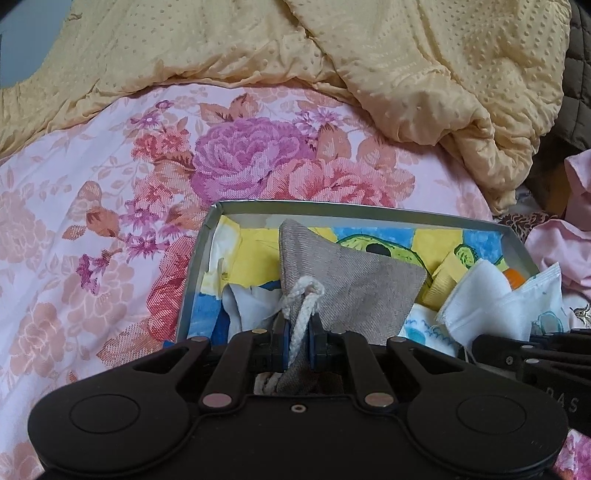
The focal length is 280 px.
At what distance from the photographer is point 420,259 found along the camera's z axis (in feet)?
0.861

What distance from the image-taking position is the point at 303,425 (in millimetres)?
53

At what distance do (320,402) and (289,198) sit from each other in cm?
24.2

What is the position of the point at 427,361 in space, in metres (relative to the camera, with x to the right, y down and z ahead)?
(0.041, 0.034, 0.077)

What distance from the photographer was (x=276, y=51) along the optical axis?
1.011 ft

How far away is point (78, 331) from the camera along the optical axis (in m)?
0.150

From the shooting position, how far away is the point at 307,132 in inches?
12.23

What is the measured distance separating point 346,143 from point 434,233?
0.487ft

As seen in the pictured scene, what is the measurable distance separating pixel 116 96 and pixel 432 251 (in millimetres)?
462

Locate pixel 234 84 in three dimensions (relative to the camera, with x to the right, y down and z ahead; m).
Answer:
(-0.086, -0.230, 0.314)

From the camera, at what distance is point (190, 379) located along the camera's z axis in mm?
70

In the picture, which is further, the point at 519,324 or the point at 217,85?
the point at 217,85

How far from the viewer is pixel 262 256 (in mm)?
242

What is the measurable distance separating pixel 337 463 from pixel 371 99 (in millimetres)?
354

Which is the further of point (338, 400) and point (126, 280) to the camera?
point (126, 280)

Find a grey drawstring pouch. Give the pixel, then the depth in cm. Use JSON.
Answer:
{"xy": [344, 288], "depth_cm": 16.3}

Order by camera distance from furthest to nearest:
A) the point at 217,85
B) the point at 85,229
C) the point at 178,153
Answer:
the point at 217,85
the point at 178,153
the point at 85,229

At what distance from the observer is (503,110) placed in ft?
0.959
